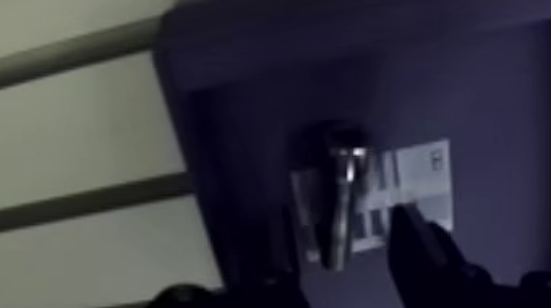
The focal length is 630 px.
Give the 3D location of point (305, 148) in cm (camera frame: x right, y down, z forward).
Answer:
(0.9, -0.2, 18.4)

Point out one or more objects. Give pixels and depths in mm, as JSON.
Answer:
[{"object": "white label", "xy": [423, 182], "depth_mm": 193}, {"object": "tray", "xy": [521, 72], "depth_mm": 178}, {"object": "bolt", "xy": [341, 185], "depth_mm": 180}]

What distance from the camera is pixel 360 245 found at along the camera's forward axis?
203mm

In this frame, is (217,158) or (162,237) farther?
(162,237)

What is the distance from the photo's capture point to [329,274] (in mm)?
210

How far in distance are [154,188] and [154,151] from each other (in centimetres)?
1.7

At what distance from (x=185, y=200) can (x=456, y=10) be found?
0.104 m

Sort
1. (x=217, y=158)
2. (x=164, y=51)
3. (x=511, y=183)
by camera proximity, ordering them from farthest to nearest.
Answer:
(x=511, y=183) > (x=217, y=158) > (x=164, y=51)

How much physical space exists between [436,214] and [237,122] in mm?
74

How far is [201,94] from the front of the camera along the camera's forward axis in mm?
165

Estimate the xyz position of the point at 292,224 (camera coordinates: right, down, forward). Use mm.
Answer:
(5, 22, 196)

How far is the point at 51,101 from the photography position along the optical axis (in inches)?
6.96

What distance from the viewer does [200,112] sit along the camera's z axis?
0.161 meters

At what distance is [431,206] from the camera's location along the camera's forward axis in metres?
0.198

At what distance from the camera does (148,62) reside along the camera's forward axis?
0.174m

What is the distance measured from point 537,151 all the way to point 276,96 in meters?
0.089

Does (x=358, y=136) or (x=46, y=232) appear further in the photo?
(x=46, y=232)

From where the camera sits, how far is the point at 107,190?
20.0 cm
